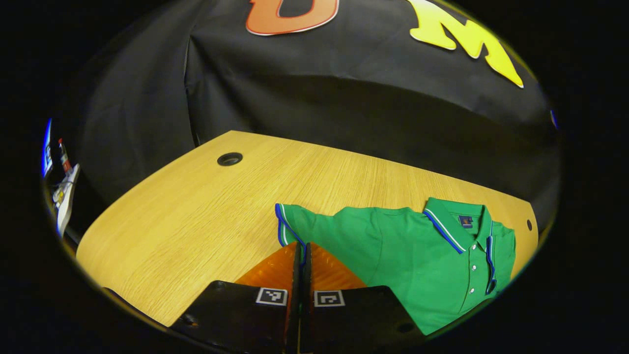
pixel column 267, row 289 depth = 0.056 meters
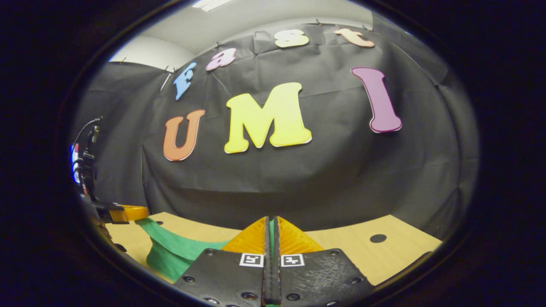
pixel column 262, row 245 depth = 0.083 meters
